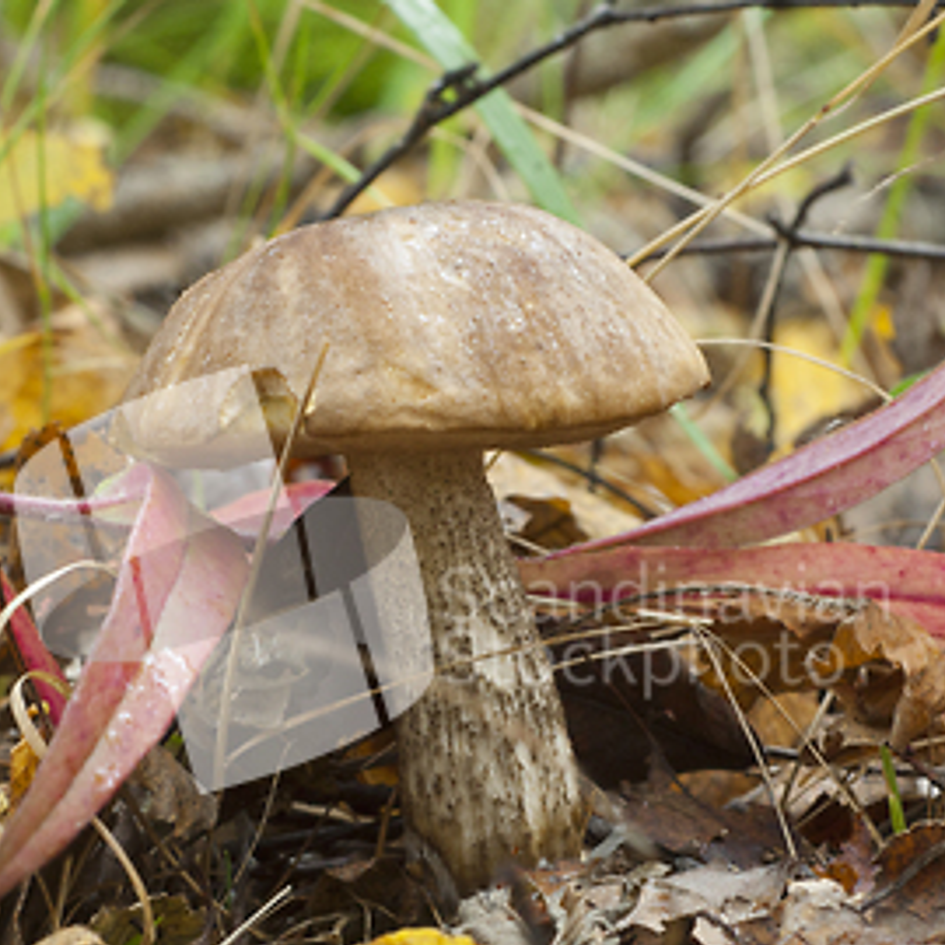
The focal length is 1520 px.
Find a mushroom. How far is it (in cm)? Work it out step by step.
Pixel: (425, 435)
Opposite edges: (397, 211), (530, 862)
Apparent size = √((530 − 397)² + (862 − 211)²) = 664 px
Physical size ≈ 9.8 cm
Distance = focal length × physical size / apparent size = 1520 × 9.8 / 664 = 22.4 cm
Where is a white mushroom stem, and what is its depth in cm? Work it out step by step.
Pixel: (477, 680)
Opposite edges: (428, 453), (516, 862)
Apparent size = √((516 − 428)² + (862 − 453)²) = 418 px
Physical size ≈ 6.9 cm
Distance = focal length × physical size / apparent size = 1520 × 6.9 / 418 = 25.1 cm
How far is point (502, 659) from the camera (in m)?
0.253
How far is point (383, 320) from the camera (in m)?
0.216
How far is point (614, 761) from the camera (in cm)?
28.1
